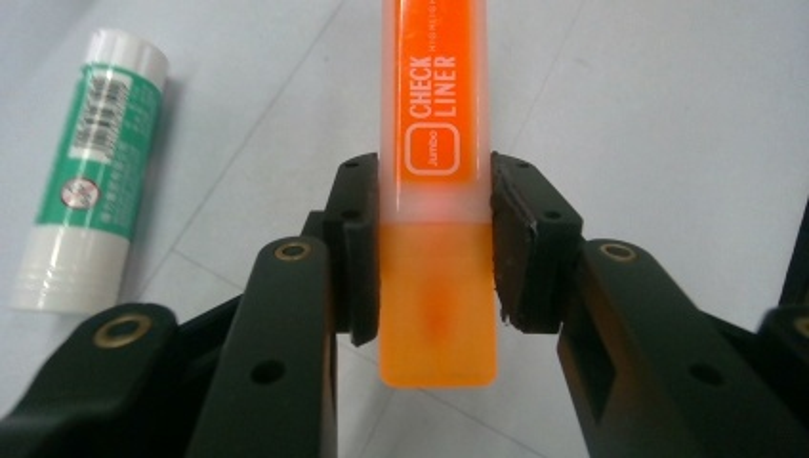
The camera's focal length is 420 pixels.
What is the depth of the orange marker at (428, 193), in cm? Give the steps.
Actual span ≈ 2.3 cm
Endpoints: (382, 193), (489, 193)
Apparent span = 489 - 382 = 107 px
Distance from the camera = focal length × actual span / apparent span = 420 × 2.3 / 107 = 9.0 cm
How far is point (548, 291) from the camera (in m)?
0.078
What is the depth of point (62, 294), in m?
0.121
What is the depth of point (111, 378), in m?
0.050
